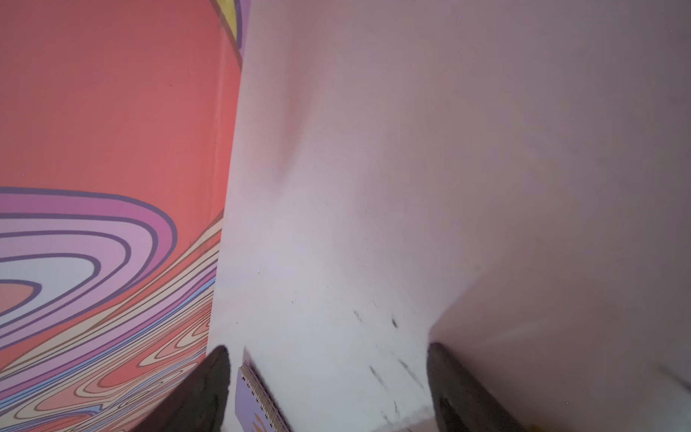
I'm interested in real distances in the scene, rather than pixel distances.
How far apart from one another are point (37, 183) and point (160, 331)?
11.51 inches

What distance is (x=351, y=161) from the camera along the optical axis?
0.103m

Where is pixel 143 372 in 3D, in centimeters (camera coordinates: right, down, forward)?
(-35.9, 26.0, 42.5)

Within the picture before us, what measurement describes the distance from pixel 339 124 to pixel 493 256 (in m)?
0.070

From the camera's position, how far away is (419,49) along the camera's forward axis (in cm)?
7.4

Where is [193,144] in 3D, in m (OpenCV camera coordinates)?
(-0.112, -0.049, 0.177)

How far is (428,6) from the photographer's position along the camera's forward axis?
2.74 inches

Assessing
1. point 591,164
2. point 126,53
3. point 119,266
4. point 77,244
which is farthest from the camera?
point 119,266

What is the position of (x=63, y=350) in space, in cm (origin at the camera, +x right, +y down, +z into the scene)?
(-30.5, 13.5, 25.2)

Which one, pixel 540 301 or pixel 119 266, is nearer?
pixel 540 301

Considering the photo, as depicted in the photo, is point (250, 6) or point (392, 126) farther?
point (250, 6)

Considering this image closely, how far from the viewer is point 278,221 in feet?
0.515

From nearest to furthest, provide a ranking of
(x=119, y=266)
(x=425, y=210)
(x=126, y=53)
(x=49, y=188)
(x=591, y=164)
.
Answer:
(x=591, y=164)
(x=425, y=210)
(x=126, y=53)
(x=49, y=188)
(x=119, y=266)

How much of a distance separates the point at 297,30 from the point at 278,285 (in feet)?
0.481

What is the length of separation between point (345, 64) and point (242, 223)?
5.74 inches

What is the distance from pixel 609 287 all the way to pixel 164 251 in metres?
0.300

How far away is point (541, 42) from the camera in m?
0.057

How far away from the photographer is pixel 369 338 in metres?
0.125

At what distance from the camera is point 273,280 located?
186mm

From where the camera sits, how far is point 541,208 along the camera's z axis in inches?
2.55

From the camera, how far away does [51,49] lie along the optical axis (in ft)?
0.337

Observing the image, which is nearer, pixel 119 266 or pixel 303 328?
pixel 303 328

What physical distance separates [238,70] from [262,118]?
0.156ft
